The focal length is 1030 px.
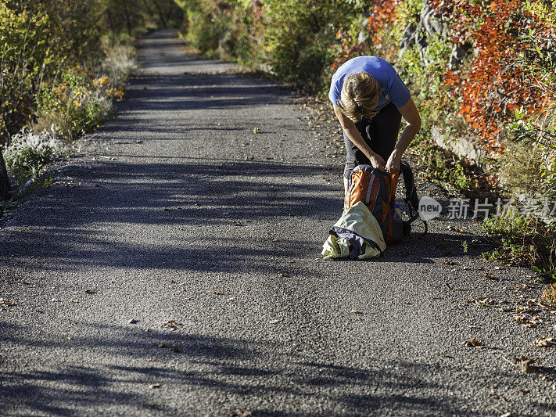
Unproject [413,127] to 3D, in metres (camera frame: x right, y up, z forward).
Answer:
(1.19, 0.71, 9.13)

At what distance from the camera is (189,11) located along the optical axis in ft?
249

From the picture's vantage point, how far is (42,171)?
14441mm

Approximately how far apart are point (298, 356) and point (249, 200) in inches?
231

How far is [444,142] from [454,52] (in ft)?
5.18

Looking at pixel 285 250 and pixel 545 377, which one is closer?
pixel 545 377

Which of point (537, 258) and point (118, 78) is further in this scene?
point (118, 78)

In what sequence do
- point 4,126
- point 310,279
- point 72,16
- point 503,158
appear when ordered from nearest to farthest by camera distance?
1. point 310,279
2. point 503,158
3. point 4,126
4. point 72,16

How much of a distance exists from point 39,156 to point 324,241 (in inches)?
284

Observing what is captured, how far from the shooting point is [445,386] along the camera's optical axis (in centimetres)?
583

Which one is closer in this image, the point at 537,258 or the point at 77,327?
the point at 77,327

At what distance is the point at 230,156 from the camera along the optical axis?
628 inches

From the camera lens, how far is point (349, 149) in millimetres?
9929

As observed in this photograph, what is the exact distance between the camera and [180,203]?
12.0 metres

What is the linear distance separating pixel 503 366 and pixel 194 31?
6465 cm

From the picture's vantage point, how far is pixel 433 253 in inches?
367

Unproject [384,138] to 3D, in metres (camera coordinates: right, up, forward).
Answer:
(0.99, 0.65, 9.62)

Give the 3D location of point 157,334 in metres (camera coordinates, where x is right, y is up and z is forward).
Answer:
(-0.81, -0.84, 6.92)

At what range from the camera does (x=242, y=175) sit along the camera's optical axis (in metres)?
14.1

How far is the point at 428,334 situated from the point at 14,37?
623 inches

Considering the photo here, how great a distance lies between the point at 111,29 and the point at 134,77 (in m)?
28.8

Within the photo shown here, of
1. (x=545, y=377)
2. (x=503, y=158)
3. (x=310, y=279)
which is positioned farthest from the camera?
(x=503, y=158)

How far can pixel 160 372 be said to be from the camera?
6122 millimetres
